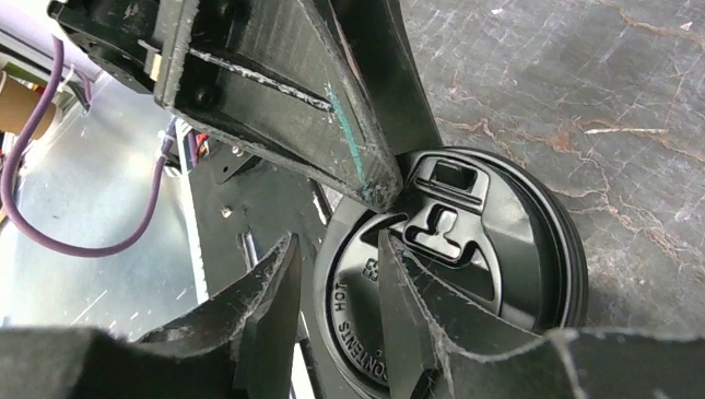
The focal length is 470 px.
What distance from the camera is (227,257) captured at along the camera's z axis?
360mm

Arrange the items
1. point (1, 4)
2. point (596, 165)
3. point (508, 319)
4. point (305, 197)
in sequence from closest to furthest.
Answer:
point (508, 319) → point (596, 165) → point (305, 197) → point (1, 4)

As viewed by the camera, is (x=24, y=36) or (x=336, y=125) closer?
(x=336, y=125)

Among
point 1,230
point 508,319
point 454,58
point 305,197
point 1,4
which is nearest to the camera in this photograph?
point 508,319

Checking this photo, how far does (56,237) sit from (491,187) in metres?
0.593

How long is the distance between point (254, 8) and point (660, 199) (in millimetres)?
187

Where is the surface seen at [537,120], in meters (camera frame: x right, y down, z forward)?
(0.100, -0.043, 0.256)

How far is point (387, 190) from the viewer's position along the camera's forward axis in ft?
0.481

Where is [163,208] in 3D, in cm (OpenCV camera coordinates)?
(-18.1, 0.8, 44.7)

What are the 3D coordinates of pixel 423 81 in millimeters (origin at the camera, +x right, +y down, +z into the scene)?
(47, -79, 314)

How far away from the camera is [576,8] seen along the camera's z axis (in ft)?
0.876

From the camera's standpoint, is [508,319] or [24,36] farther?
[24,36]

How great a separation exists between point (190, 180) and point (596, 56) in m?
0.336

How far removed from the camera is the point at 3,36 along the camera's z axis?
2.008 ft

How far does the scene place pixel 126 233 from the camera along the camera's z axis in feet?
1.544

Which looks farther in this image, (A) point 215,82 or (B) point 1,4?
(B) point 1,4

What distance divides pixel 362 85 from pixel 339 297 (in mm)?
68

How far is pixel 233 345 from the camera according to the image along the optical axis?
0.067 meters

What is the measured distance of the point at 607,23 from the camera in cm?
25.2

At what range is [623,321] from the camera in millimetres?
200

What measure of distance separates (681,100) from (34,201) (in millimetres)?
753

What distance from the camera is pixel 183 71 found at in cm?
14.8

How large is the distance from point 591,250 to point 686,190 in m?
0.046
